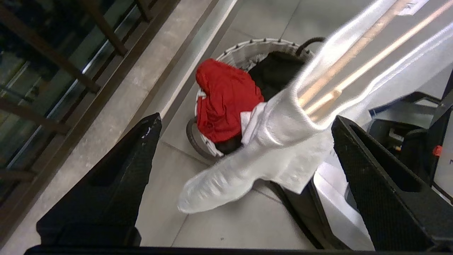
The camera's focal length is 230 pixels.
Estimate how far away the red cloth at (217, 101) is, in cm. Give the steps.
Actual size ≈ 18.7 cm
Edge pixels: (198, 129), (240, 70)
Size in the image = √((240 − 198)² + (129 − 70)²) = 72 px
Distance from the camera = focal length × actual size / size in the image = 230 × 18.7 / 72 = 59.7 cm
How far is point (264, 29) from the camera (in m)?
1.091
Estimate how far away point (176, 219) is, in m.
0.836
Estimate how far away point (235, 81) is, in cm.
57.1
